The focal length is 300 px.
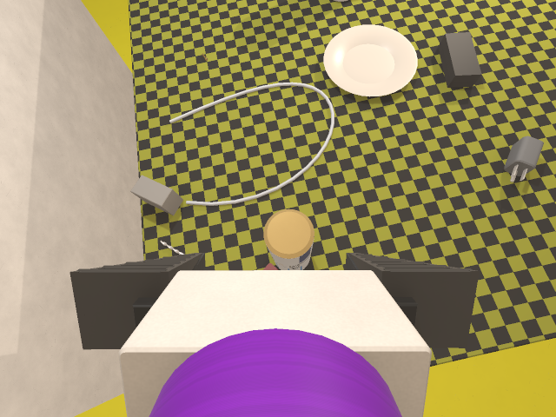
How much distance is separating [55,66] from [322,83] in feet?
2.68

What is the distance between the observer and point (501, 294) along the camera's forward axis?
39.5 centimetres

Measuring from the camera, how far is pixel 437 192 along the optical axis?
17.60 inches

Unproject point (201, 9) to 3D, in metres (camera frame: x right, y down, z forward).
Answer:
(-0.156, -0.407, 0.608)

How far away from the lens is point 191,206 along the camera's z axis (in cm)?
46.7

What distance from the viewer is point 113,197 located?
100.8 centimetres

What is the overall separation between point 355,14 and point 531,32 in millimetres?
313

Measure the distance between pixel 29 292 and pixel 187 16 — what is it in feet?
2.14

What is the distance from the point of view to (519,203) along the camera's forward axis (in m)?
0.43

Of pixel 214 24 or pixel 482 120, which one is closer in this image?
pixel 482 120

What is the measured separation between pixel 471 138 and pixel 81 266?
0.92 meters

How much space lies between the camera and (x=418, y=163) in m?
0.46

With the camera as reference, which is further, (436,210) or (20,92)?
(20,92)

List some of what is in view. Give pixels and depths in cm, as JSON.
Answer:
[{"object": "plate", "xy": [370, 60], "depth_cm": 53.1}, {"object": "charger", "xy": [523, 157], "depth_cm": 41.9}, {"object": "block", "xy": [157, 195], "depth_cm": 42.7}, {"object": "can", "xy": [289, 239], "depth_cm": 30.2}]

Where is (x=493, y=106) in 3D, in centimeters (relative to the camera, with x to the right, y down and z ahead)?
(35.5, -16.8, 48.8)

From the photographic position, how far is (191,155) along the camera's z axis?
49.7 cm

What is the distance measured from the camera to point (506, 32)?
1.758 ft

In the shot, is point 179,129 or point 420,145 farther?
point 179,129
